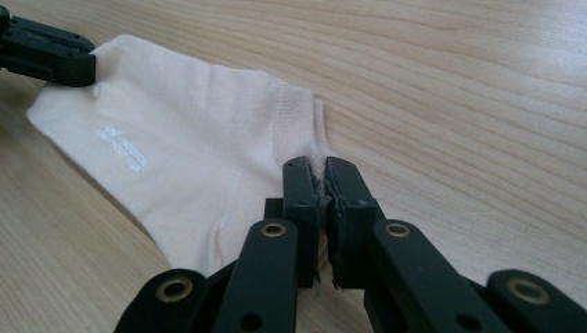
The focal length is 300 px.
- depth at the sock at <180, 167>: 13.9 centimetres.
